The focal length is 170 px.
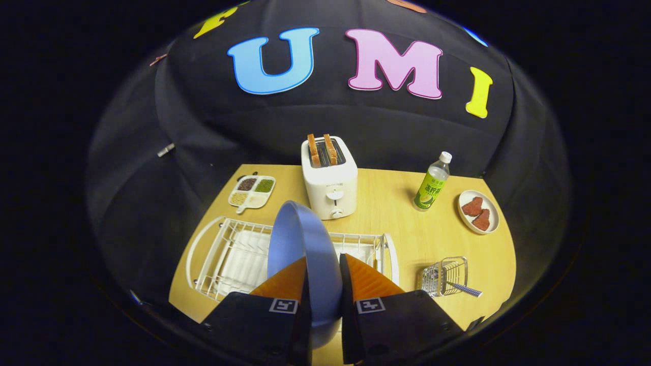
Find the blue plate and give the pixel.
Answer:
(299,244)

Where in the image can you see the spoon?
(462, 288)

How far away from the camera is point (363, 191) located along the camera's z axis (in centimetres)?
51.7

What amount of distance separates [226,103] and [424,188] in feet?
2.47

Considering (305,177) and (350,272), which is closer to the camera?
(350,272)

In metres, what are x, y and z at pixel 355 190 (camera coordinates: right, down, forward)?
(0.060, 0.004, 0.386)

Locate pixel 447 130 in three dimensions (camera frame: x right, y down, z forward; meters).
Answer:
(0.471, -0.272, 0.504)

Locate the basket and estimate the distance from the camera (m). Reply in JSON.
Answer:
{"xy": [445, 276], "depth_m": 0.261}

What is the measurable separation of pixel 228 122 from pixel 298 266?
683 millimetres

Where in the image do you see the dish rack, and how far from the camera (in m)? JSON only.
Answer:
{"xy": [228, 260], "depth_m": 0.337}

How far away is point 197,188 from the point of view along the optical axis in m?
0.71

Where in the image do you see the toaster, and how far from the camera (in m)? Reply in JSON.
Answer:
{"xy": [330, 183], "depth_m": 0.345}

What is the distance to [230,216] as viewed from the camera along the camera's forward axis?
17.69 inches

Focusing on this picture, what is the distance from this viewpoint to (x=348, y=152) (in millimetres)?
412

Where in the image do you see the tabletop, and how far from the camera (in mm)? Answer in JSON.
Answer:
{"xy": [396, 223], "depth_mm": 421}

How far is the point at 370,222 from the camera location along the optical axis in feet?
1.41

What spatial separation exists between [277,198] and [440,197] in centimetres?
53.9

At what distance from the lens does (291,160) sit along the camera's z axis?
689 mm

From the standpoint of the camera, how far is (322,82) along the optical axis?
41.9cm

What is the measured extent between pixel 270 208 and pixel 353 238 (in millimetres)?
262

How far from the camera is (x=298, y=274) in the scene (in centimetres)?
10.1

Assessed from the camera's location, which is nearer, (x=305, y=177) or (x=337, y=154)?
(x=305, y=177)
